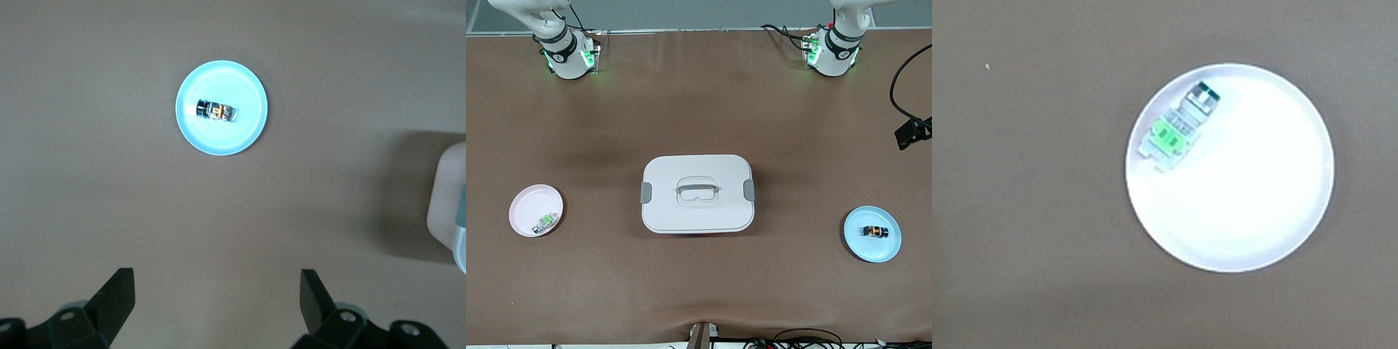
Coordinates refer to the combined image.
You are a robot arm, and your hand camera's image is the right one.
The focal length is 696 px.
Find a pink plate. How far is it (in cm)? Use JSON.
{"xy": [1253, 202], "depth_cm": 63.4}
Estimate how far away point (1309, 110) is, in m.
0.614
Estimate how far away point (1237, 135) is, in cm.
63.0
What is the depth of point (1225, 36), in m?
0.623
